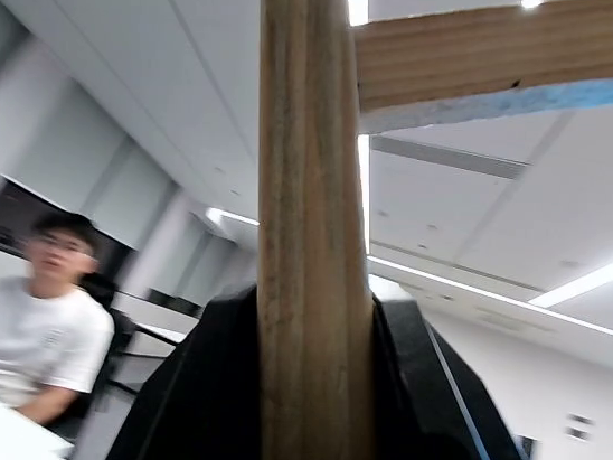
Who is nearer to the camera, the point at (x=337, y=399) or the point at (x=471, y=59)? point at (x=337, y=399)
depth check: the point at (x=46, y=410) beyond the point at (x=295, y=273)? yes
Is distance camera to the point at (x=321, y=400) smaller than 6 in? yes
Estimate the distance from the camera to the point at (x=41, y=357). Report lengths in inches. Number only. 40.8
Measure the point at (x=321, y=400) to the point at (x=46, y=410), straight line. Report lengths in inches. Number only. 51.8
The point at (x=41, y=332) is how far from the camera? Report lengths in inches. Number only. 41.3
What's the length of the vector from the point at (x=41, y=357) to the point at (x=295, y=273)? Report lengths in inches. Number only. 52.6
